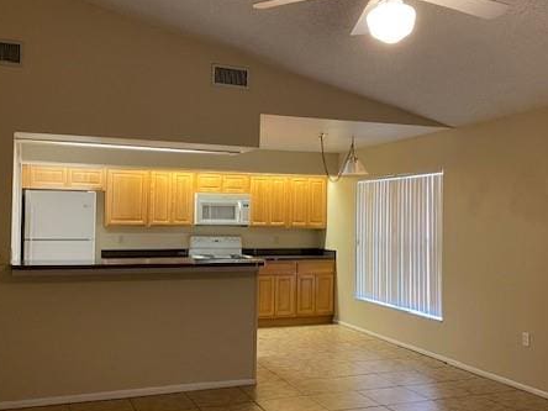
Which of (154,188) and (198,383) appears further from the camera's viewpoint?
(154,188)

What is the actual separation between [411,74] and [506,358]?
2449mm

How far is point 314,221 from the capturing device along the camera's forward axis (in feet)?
27.1

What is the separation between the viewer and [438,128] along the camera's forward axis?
19.0ft

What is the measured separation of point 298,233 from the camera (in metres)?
8.53

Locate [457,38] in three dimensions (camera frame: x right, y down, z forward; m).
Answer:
(1.14, -1.04, 3.87)

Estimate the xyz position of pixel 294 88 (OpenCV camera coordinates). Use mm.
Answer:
(166, -951, 5041)

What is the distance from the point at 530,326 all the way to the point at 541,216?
87 centimetres

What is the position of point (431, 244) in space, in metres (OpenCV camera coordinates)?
(1.58, 0.40, 6.22)

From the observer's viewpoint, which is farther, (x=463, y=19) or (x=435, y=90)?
(x=435, y=90)

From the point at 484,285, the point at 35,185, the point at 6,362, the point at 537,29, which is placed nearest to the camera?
the point at 537,29

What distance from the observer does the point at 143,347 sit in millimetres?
4743

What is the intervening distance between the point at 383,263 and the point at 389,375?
195cm

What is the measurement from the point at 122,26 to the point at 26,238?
301 centimetres

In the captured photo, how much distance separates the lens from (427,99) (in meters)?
5.07

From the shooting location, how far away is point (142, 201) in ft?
24.3

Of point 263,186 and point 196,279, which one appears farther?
point 263,186

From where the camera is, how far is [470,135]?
554 cm

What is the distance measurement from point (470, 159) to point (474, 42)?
1.84m

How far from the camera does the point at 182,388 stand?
4838mm

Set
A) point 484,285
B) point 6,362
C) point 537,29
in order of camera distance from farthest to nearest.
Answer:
point 484,285
point 6,362
point 537,29

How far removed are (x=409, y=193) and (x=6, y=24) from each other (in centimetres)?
416

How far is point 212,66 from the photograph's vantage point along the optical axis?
482cm
